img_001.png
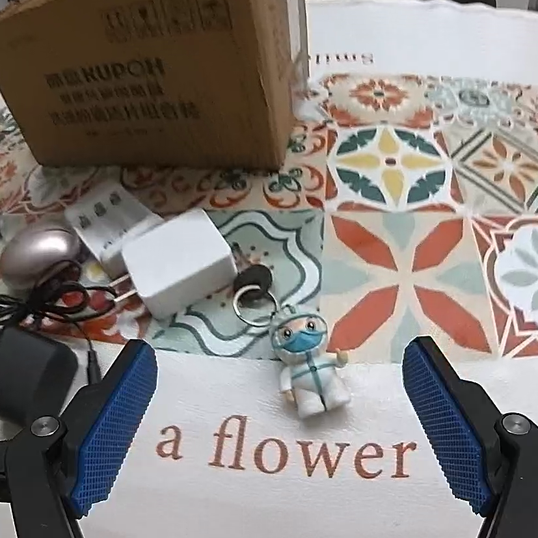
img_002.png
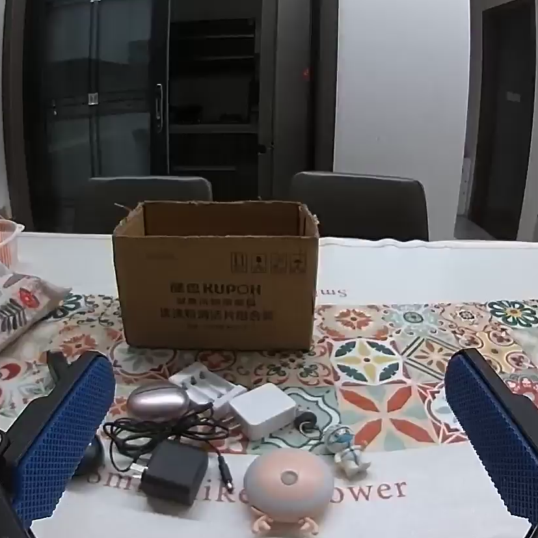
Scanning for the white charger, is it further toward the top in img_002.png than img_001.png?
No.

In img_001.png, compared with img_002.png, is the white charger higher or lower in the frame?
Higher.

